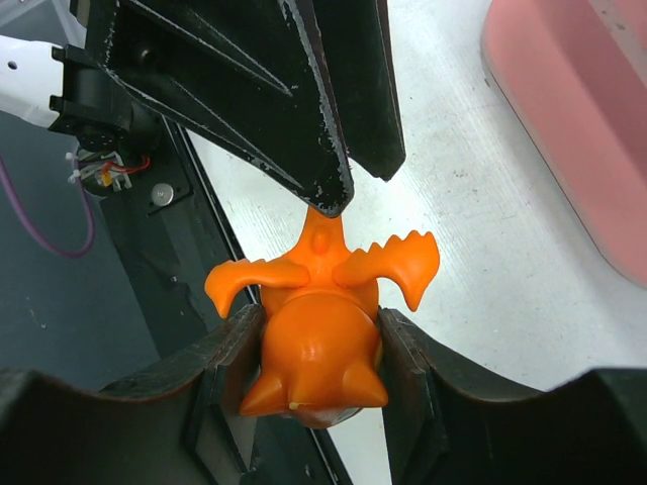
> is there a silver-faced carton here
no
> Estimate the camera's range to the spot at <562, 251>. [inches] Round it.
The camera is 17 inches from the spot at <562, 251>.
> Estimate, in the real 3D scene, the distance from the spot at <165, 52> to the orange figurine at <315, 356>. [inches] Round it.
My estimate is 4 inches.
